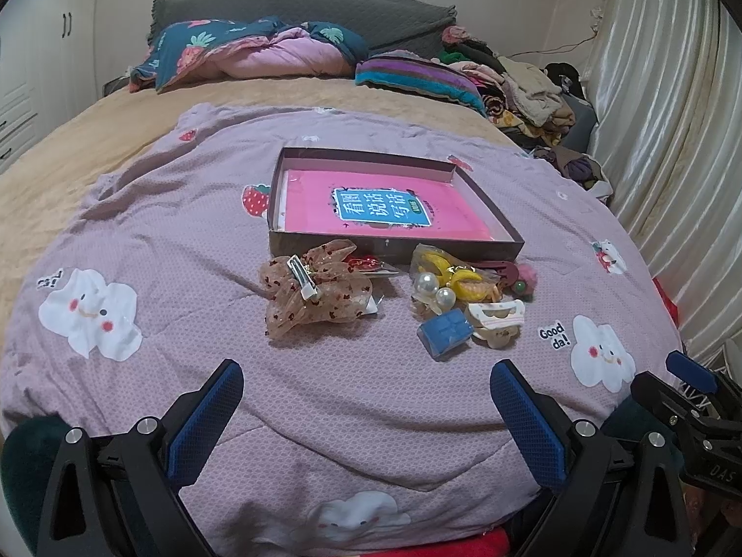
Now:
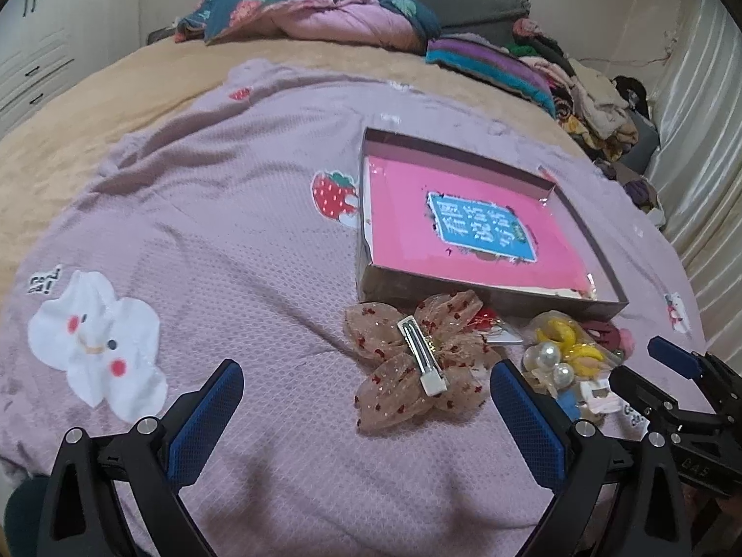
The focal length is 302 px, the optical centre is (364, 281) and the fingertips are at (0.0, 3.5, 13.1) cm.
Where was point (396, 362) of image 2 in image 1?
[286, 286]
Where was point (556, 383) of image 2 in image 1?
[440, 304]
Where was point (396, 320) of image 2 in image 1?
[287, 260]
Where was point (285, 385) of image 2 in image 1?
[219, 318]
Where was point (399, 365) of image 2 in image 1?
[288, 287]
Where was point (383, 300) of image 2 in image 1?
[283, 254]
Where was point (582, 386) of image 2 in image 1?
[471, 306]
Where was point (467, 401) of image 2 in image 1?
[344, 311]
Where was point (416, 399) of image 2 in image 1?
[300, 308]
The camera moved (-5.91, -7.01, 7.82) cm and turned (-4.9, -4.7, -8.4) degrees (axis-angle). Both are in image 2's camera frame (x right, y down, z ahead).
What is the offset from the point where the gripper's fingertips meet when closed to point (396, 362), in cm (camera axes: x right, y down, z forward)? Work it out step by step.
Same point in image 1: (286, 286)
Lens distortion: small
With the camera's turn undone = (286, 286) rotated by (4.9, 4.7, 8.4) degrees = (314, 251)
Parallax in y = 251 − 362 = -111 px
Pixels from centre = 251 − 281 = -30 px
Depth = (focal length × move down − pixels from centre × move ahead) ÷ parallax = (302 × (-7.01) − (-30) × 7.82) ÷ (-111) = (-2117.02 − (-234.6)) ÷ (-111) = -1882.42 ÷ (-111) = 17.0 cm
Right of the camera ≈ 1.8 cm
Down from the camera ≈ 4.7 cm
Offset = (right, down, depth) − fingertips = (1.8, 4.7, 17.0) − (0.0, 3.5, 13.1) = (1.8, 1.2, 3.9) cm
Between the fingers? no
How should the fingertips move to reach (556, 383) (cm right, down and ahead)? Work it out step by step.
Same point in image 1: (440, 304)
Lens distortion: too large to triangulate
Depth ≈ 19.2 cm
Right of the camera ≈ 15.0 cm
Down from the camera ≈ 8.0 cm
Offset = (right, down, depth) − fingertips = (15.0, 8.0, 19.2) − (0.0, 3.5, 13.1) = (15.0, 4.5, 6.1) cm
Between the fingers? no
